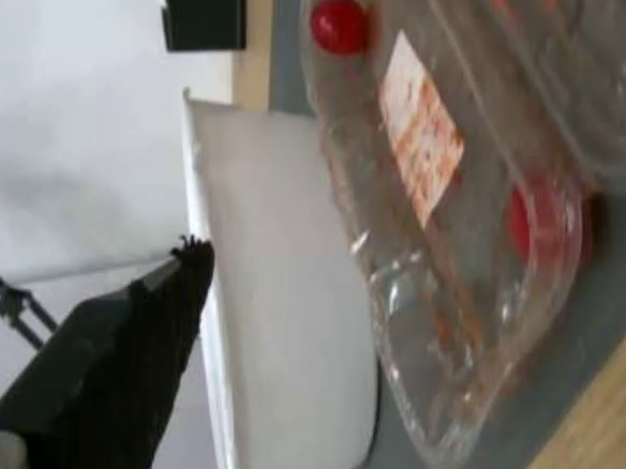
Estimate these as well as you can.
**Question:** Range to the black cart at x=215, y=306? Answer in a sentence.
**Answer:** The camera can't see the black cart from here.

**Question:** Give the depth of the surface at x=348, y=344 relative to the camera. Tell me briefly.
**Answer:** Depth: 0.295 m.

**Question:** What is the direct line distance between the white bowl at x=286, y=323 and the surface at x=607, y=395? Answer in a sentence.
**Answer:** They're about 0.170 m apart.

